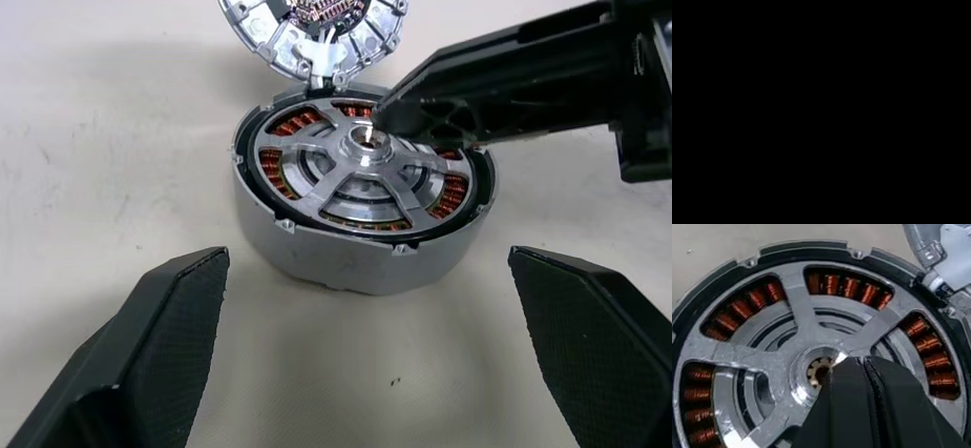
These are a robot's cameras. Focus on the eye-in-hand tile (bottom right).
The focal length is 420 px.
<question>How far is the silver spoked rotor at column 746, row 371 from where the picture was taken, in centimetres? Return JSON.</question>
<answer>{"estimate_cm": 11.3}</answer>
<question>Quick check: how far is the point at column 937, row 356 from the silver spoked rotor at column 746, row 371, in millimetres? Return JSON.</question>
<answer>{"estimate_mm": 55}</answer>
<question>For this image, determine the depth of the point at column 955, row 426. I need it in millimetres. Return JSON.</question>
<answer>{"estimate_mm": 113}</answer>
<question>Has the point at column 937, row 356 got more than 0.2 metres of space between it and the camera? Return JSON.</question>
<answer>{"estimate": false}</answer>
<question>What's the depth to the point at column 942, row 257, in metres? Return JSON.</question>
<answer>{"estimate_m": 0.122}</answer>
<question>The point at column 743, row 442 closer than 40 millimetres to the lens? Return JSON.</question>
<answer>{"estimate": false}</answer>
